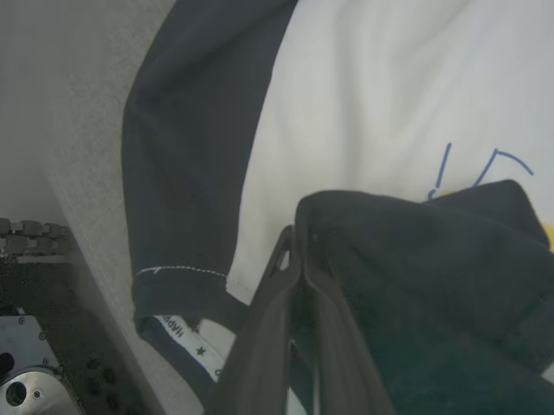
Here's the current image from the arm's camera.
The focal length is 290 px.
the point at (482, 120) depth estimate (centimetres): 12.5
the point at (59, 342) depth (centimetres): 38.8
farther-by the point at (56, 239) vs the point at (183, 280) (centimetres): 31.8
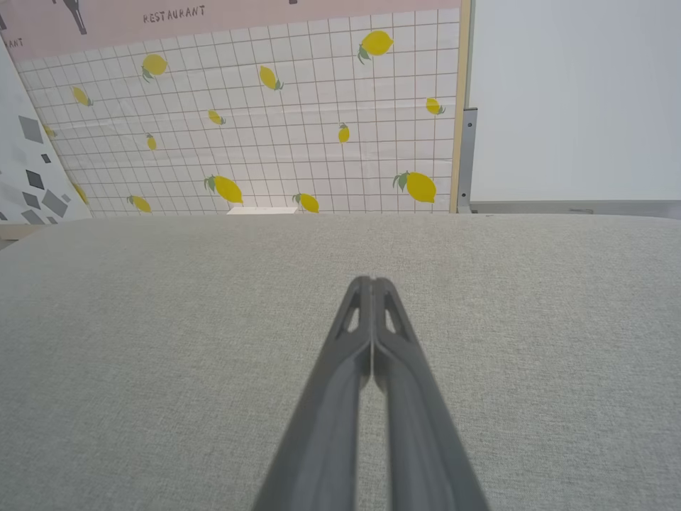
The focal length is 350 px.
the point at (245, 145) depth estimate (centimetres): 102.0
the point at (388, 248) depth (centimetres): 40.8
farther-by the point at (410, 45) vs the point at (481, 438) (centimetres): 58.0
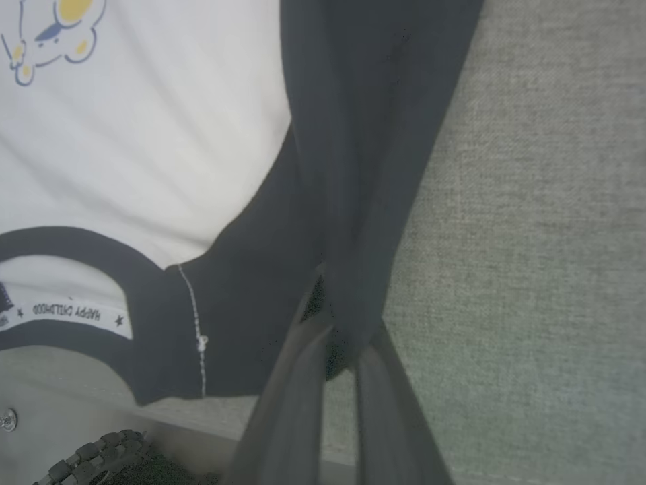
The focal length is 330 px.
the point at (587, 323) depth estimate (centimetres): 9.4
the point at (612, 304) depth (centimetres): 9.1
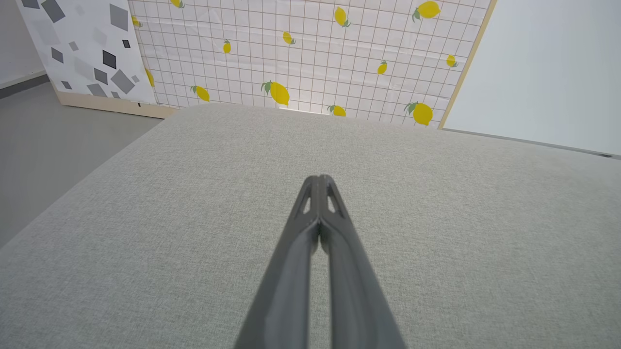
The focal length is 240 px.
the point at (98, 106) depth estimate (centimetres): 115.4
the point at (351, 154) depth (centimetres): 35.5
